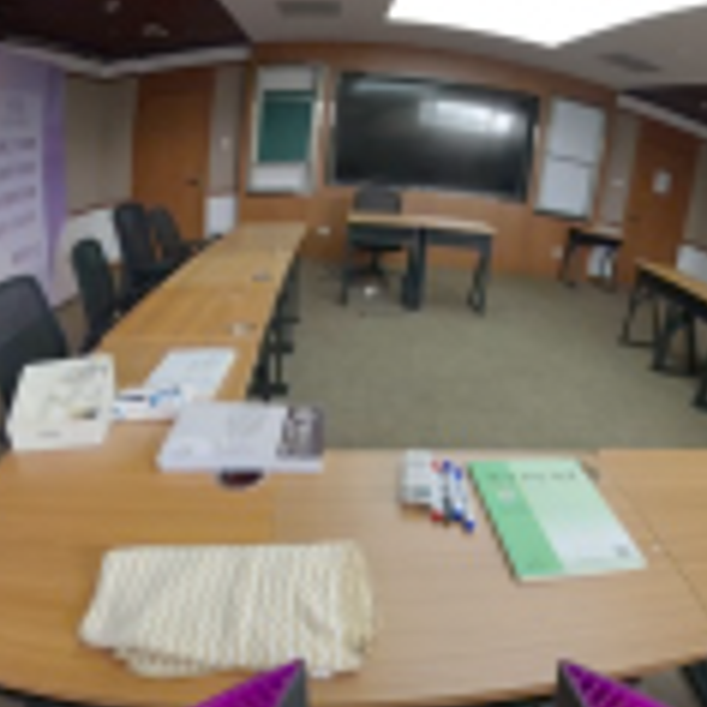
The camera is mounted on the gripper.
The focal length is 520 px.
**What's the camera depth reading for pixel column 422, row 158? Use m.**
5.71

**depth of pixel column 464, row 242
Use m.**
4.41

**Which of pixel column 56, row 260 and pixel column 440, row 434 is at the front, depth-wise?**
pixel column 440, row 434

